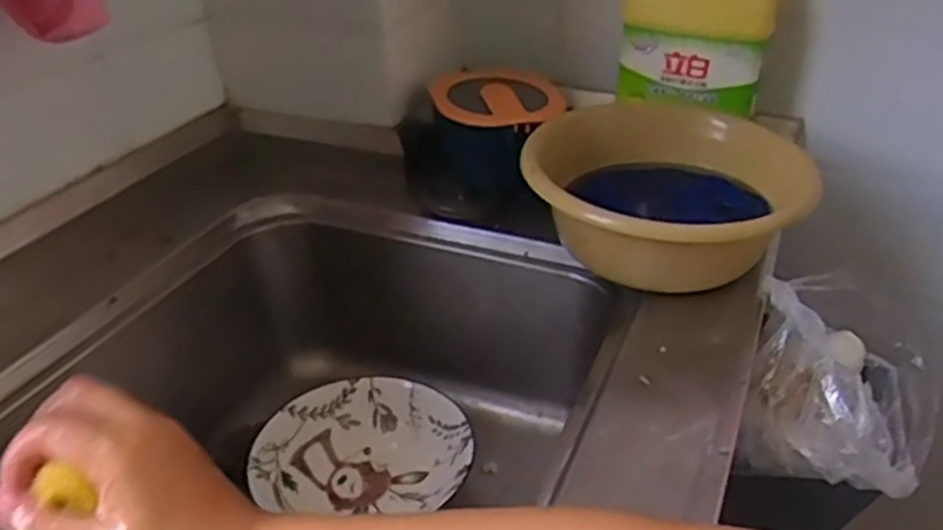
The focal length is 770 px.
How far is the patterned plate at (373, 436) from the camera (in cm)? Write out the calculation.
Edge pixels: (250, 449), (474, 448)
True span ≈ 21.1 cm
Span in pixels = √((474 − 250)² + (449 − 448)²) = 224 px
Distance = focal length × true span / span in pixels = 770 × 21.1 / 224 = 72.5 cm
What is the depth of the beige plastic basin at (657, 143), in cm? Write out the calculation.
Edge pixels: (522, 176), (821, 176)
True span ≈ 27.2 cm
Span in pixels = 821 − 522 = 299 px
Distance = focal length × true span / span in pixels = 770 × 27.2 / 299 = 70.0 cm
